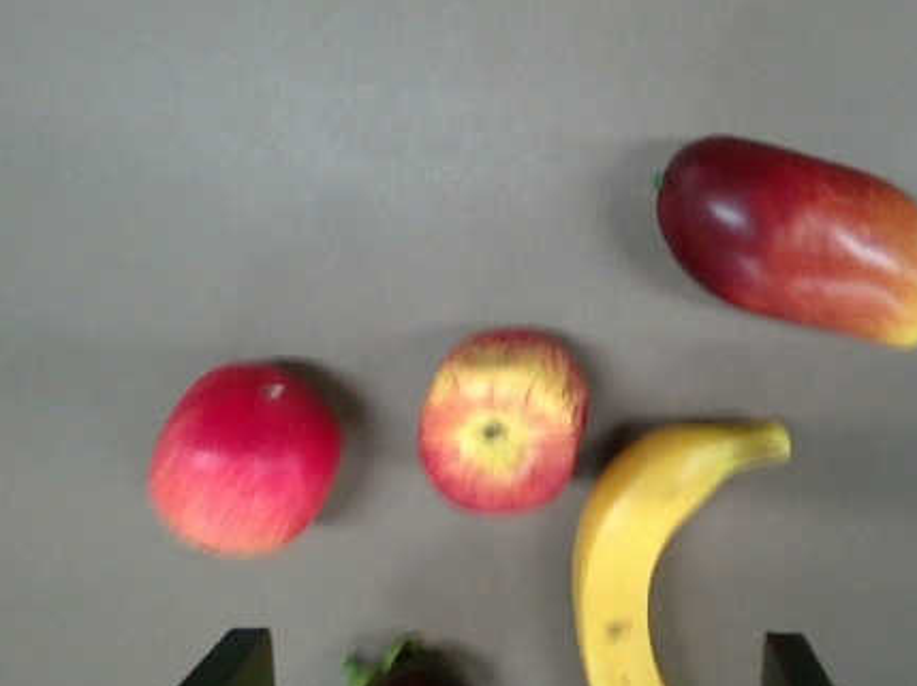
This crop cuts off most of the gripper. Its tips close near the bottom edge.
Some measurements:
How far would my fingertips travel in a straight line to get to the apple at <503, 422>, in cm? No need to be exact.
~16cm.
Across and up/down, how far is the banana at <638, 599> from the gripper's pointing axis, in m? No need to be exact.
Right by 0.04m, then down by 0.06m.
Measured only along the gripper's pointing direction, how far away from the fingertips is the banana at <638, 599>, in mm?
~188mm.
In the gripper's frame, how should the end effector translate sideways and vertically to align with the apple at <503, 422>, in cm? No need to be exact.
Left by 1cm, then up by 3cm.
